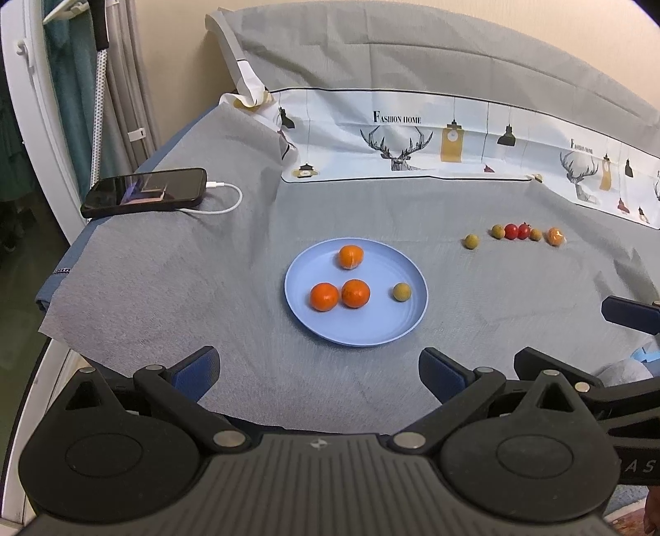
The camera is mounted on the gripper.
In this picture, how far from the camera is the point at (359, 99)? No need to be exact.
653 millimetres
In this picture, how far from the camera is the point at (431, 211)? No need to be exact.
590 millimetres
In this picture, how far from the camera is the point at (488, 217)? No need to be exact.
583 millimetres
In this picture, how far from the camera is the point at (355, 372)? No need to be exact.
355 millimetres
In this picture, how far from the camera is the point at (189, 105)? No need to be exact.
850 millimetres
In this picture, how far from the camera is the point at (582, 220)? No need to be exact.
548 millimetres
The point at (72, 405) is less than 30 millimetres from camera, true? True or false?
false
